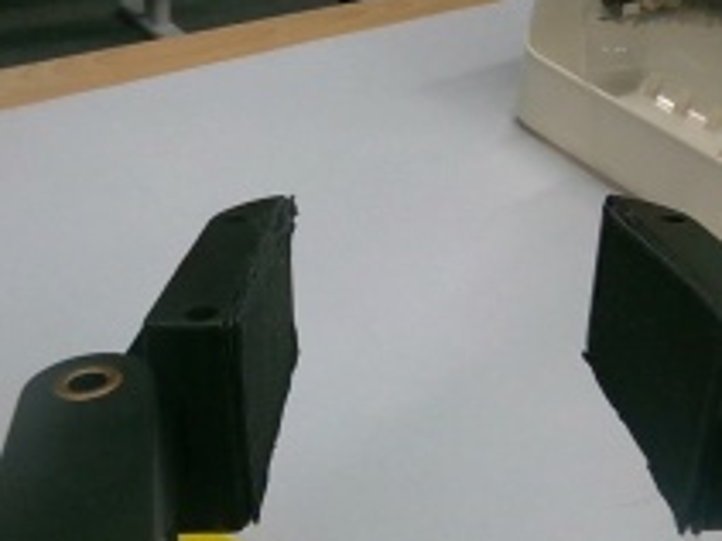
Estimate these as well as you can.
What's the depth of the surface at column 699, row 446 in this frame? about 8.0 centimetres
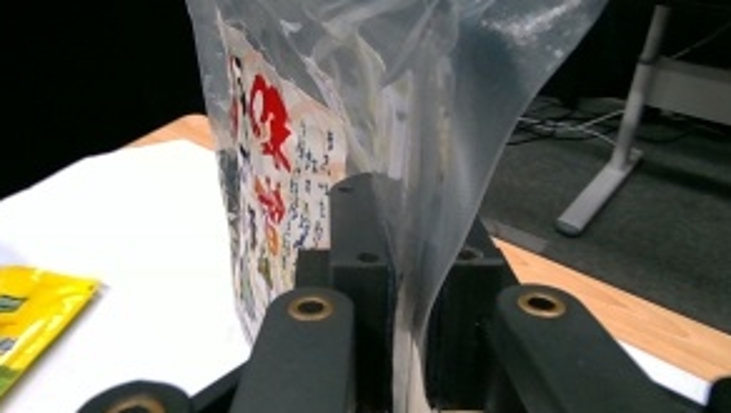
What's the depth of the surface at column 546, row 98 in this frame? about 220.4 centimetres
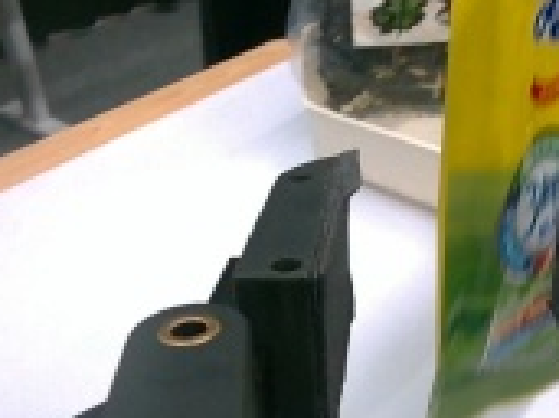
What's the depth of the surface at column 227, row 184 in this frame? about 49.1 centimetres
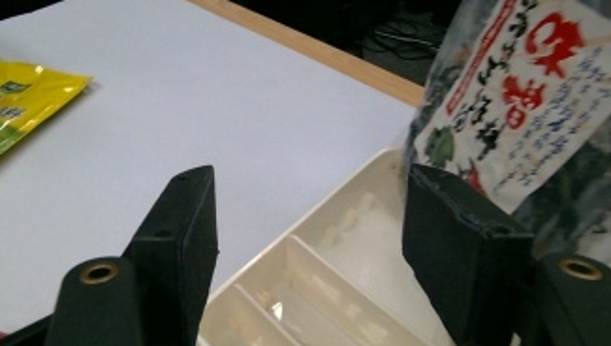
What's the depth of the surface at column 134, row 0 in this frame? about 59.6 centimetres
